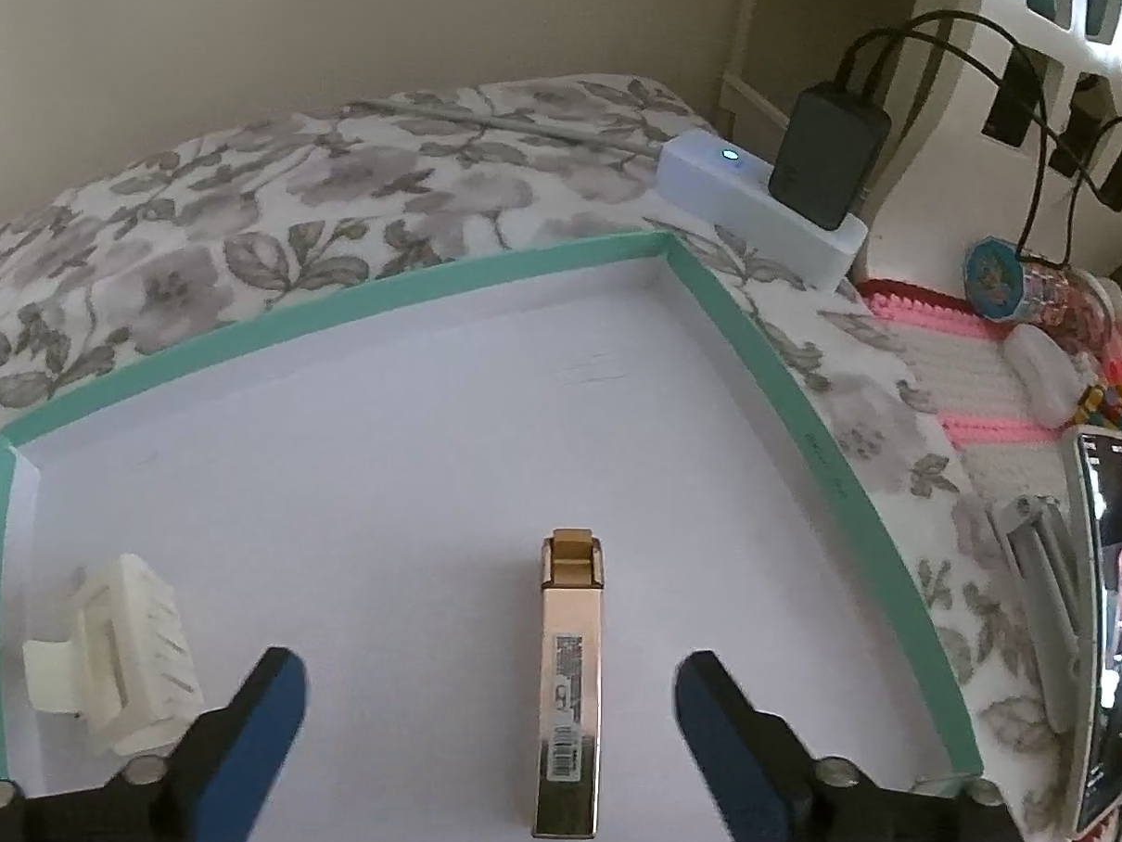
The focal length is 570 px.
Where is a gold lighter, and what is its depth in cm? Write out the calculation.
Location: (569, 555)
Edge pixels: (540, 682), (599, 684)
Size in the image = √((599 − 540)² + (684 − 682)²) = 59 px
Real size ≈ 1.5 cm
Depth = focal length × real size / size in the image = 570 × 1.5 / 59 = 14.5 cm
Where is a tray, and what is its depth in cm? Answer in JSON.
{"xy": [348, 476], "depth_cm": 18.7}
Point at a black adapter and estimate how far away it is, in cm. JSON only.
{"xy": [837, 133], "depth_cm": 17.7}
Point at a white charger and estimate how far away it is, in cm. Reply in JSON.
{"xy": [719, 183], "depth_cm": 24.2}
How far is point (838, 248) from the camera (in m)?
0.219
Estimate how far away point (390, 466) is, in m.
0.188
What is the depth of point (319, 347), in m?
0.205
